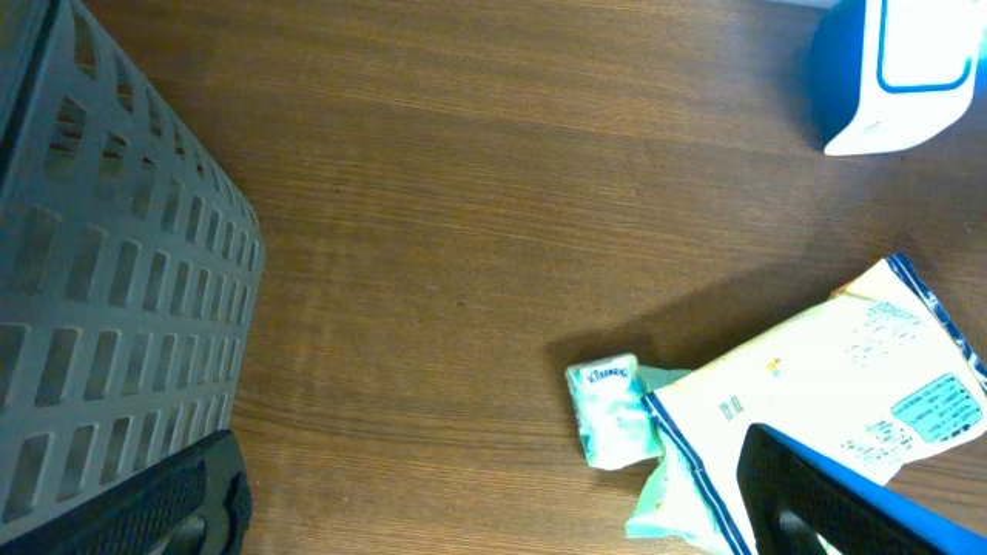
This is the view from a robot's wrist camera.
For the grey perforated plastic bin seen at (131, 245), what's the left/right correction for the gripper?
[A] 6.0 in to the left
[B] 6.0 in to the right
[A] 6.0 in to the left
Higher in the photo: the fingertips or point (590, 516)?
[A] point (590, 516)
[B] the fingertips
[B] the fingertips
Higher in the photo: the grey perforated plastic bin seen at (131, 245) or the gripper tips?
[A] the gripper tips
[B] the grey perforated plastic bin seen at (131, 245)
[B] the grey perforated plastic bin seen at (131, 245)
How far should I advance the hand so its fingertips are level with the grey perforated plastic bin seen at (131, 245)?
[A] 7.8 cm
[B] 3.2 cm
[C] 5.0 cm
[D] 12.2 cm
[D] 12.2 cm
